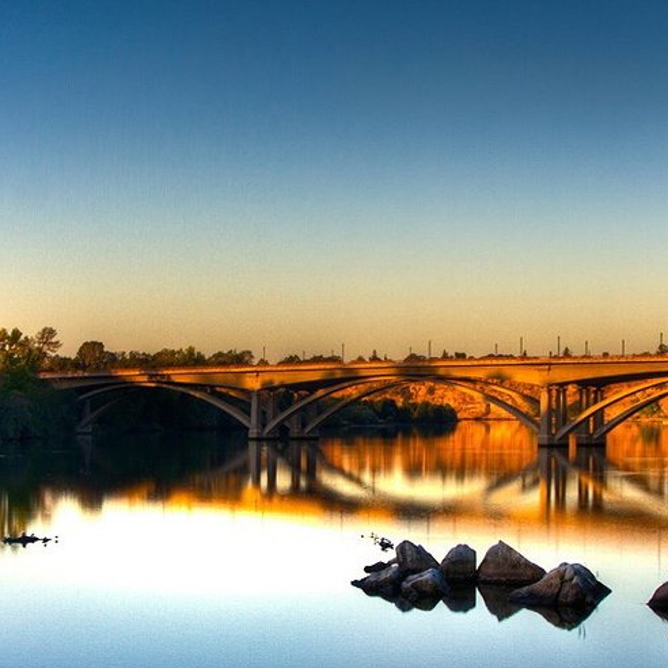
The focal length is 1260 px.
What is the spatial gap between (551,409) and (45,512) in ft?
128

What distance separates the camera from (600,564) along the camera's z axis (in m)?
29.4

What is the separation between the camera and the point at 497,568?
25.5 metres

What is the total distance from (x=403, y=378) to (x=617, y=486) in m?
27.2

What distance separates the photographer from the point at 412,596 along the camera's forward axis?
2400 cm

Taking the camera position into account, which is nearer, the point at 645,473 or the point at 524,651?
the point at 524,651

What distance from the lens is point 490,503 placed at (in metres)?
45.8

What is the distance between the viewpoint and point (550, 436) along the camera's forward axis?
73.5 meters

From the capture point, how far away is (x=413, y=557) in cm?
2572

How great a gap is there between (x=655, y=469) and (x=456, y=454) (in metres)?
19.9

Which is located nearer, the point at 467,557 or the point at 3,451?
the point at 467,557

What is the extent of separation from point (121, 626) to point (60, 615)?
161 centimetres

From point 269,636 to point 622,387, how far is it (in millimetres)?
54005

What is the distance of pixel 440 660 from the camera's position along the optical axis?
18.6m

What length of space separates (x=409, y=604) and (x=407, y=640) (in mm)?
3285

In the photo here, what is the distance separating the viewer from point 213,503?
45592 mm

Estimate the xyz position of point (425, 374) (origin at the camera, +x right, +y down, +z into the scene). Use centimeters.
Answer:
(541, 243, 7515)

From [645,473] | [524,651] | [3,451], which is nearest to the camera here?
[524,651]

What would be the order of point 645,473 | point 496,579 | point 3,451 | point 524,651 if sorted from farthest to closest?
point 3,451, point 645,473, point 496,579, point 524,651

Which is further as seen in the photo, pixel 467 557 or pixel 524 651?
pixel 467 557

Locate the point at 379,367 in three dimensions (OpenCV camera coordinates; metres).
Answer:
(2.74, 2.07, 76.66)

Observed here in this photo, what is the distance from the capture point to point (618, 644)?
2035cm

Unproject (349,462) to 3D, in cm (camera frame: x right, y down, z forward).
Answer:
(87, 719, 7022)
